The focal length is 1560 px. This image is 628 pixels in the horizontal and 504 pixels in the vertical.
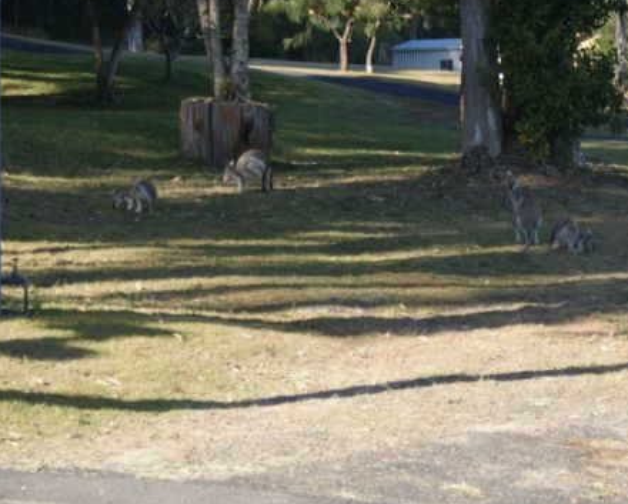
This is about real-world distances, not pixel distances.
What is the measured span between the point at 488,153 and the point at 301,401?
16.3 metres

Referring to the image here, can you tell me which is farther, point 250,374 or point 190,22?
point 190,22

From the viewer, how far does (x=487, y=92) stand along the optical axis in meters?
26.6

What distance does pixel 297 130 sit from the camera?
36143 mm

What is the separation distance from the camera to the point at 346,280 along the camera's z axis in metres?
16.4

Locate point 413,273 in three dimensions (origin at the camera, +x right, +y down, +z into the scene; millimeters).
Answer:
(1087, 234, 17110)

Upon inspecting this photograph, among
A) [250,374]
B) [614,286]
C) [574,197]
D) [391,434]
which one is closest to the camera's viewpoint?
[391,434]

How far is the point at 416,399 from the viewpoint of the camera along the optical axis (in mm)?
11018

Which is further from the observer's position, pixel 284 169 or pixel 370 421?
pixel 284 169

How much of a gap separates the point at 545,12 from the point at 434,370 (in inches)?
582

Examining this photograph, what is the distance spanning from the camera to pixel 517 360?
12.6 m

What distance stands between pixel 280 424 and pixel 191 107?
18.7 m

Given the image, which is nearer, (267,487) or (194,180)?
(267,487)

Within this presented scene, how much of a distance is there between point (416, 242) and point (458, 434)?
1019cm

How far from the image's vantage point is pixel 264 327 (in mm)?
13628

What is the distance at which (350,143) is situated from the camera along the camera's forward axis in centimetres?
3449

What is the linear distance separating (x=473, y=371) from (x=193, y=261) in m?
5.72

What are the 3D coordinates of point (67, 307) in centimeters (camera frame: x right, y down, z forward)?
(-218, 49, 1384)

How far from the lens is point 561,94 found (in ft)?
84.1

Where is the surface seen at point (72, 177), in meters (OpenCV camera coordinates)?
(-3.97, -1.22, 25.63)

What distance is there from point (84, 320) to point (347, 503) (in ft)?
18.9

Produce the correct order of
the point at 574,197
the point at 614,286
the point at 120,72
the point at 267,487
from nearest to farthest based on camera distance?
the point at 267,487
the point at 614,286
the point at 574,197
the point at 120,72

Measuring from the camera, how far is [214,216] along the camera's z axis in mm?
21707
